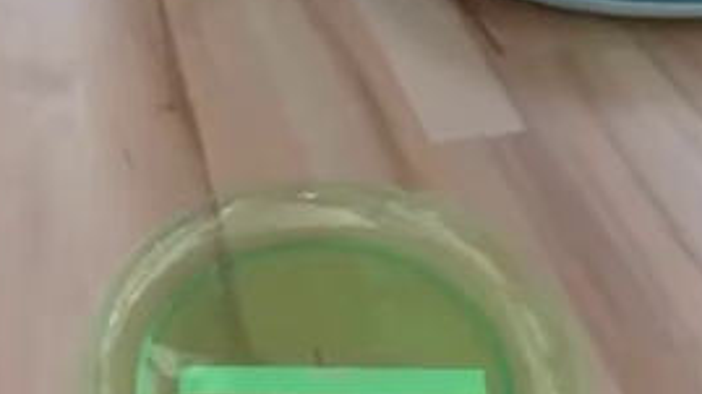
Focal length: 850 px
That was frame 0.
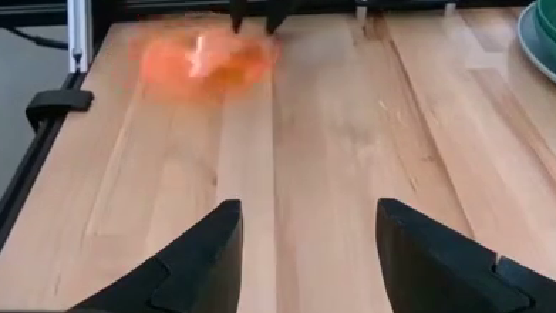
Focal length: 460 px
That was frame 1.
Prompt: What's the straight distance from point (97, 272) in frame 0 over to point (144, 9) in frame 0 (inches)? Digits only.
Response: 7

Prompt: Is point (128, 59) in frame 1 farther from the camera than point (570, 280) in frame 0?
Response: yes

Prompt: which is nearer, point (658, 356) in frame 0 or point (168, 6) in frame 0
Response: point (658, 356) in frame 0

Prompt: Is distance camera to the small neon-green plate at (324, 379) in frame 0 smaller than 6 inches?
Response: no

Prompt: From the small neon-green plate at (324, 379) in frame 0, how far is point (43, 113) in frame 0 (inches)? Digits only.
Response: 7

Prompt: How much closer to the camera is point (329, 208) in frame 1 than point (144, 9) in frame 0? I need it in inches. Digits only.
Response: 3

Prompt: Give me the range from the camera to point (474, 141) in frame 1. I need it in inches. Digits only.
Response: 15

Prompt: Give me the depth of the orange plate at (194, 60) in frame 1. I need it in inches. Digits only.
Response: 19

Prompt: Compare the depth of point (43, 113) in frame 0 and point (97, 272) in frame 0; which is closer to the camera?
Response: point (97, 272) in frame 0

